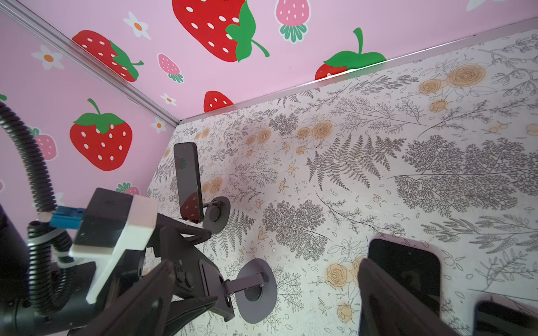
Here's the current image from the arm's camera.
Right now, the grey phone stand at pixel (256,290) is 26 centimetres from the gripper tips.
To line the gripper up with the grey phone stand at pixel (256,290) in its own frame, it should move 2 centimetres to the left and 23 centimetres down.
